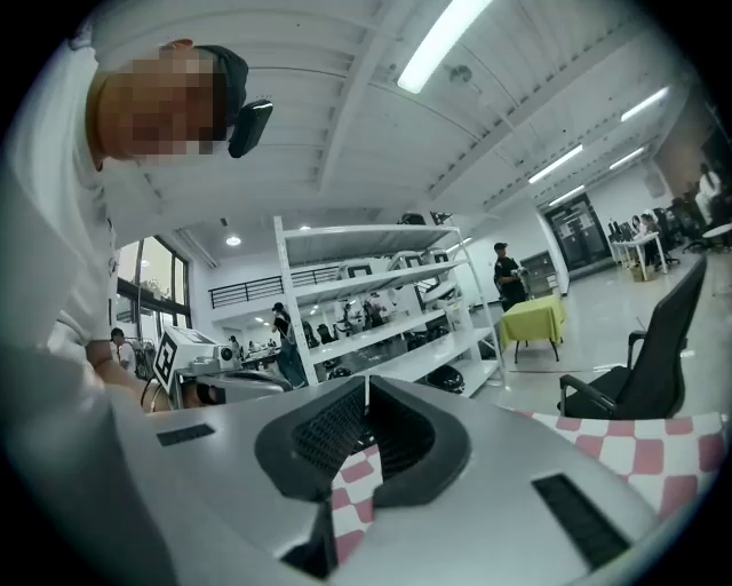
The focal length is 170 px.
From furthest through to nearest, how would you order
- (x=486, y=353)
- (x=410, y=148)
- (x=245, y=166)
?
(x=486, y=353)
(x=410, y=148)
(x=245, y=166)

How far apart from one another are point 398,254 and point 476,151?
2028 millimetres

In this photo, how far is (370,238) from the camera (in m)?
1.566

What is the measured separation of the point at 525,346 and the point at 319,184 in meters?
3.577

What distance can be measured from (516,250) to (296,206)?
18.148 feet

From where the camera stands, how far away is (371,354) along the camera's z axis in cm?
421.6

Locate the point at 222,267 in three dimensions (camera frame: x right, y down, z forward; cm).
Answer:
(-607.8, -107.3, 599.6)

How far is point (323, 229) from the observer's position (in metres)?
1.225

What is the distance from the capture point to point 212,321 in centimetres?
550.0

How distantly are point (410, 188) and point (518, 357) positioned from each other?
9.921ft

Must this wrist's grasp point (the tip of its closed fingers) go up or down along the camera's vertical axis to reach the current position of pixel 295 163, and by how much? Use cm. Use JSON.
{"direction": "up", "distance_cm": 146.6}

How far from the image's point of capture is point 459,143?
1.741 m

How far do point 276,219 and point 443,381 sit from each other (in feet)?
6.664

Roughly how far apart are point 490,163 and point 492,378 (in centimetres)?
329.5

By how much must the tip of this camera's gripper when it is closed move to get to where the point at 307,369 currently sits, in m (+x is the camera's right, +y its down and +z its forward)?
(-0.354, 0.402, 0.850)

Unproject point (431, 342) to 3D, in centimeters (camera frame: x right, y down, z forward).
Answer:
(79.2, 61.8, 203.2)

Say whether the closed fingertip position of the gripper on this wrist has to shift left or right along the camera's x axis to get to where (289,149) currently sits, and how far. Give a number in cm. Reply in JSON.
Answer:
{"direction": "left", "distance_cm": 77.1}

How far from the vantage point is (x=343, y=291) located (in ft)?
5.078

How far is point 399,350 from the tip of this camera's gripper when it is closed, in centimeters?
473.1

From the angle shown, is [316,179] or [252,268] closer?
[316,179]

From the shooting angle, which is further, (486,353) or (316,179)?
(486,353)

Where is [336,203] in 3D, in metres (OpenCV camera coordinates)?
(-0.404, -1.176, 2.111)

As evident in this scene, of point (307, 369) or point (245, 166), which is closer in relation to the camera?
point (307, 369)

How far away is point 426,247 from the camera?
238.0 centimetres

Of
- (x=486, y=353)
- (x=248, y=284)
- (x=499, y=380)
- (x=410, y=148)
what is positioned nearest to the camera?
(x=499, y=380)

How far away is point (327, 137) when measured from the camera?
1.337 m

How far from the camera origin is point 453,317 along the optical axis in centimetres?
147.5
